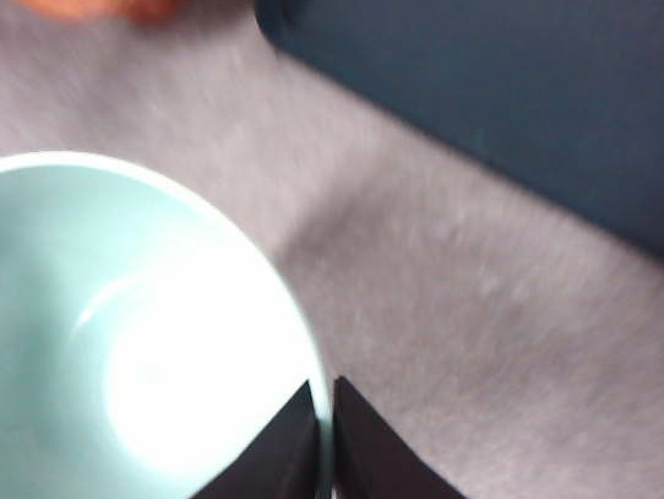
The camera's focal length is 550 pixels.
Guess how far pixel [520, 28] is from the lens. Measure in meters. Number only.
0.24

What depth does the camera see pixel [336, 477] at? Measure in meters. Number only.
0.11

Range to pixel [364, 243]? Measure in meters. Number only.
0.24

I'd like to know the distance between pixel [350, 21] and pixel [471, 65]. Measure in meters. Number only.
0.06

